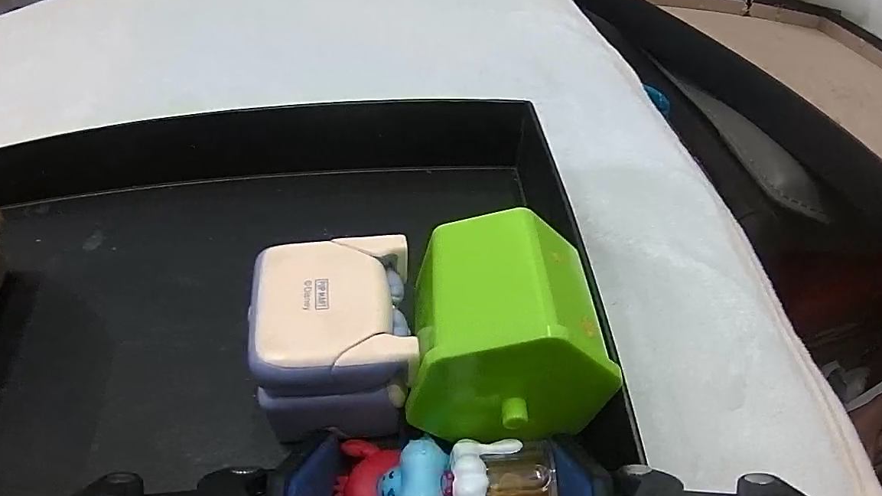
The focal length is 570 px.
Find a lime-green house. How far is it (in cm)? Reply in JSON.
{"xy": [506, 329], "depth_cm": 13.1}
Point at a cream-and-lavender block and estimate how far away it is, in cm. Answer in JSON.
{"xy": [323, 329], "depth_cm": 13.8}
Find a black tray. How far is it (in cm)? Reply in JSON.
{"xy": [135, 230], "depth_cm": 21.8}
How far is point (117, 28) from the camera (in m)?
0.373
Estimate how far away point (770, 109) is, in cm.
30.1
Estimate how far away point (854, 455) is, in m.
0.159
